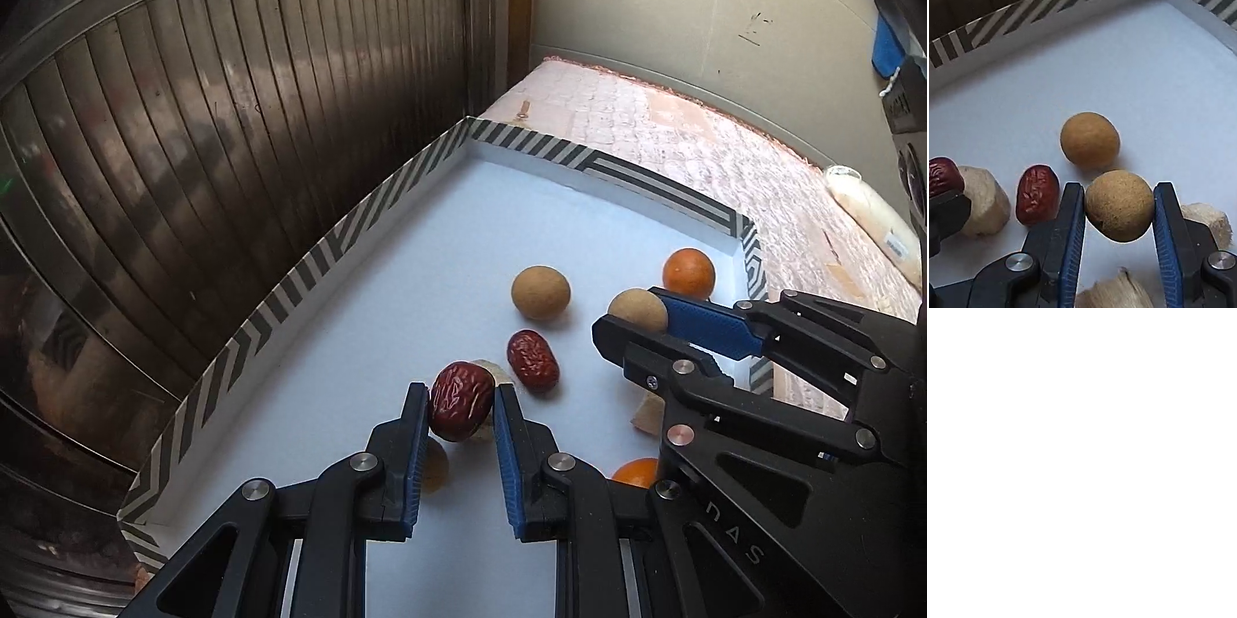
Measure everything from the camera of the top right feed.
Does the matching tan fruit at (x=1089, y=141) stretch wider than 4 centimetres?
A) No B) Yes
A) No
Distance of the matching tan fruit at (x=1089, y=141) from the lens?
A) 15.2 centimetres B) 9.0 centimetres C) 5.3 centimetres D) 3.2 centimetres
A) 15.2 centimetres
